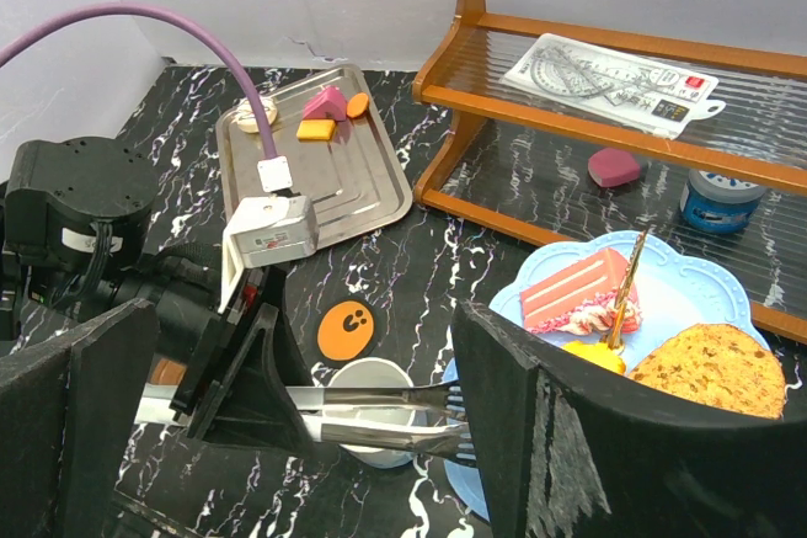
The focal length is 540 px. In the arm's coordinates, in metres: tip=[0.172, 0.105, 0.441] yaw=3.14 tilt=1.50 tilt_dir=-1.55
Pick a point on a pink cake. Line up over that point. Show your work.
Pink cake: pixel (567, 303)
Where the gripper would land: (470, 525)
Error right in the image ≈ 0.100 m
Error up in the image ≈ 0.090 m
Image right, in the arm's axes = (cos(yaw), sin(yaw)) = (cos(3.14), sin(3.14)) = (-1.000, 0.002)
Image up, in the arm's axes = (-sin(yaw), cos(yaw)) = (-0.002, -1.000)
Move = error right × image right + error up × image up = 0.100 × (-1.000, 0.002) + 0.090 × (-0.002, -1.000) = (-0.100, -0.090) m
Goal = tip + move = (0.172, 0.105) + (-0.100, -0.090) = (0.072, 0.015) m
Length of the move = √((-0.100)² + (-0.090)²) = 0.135 m
Lined up before moving (within 0.02 m)? 0.135 ≥ 0.02, so no
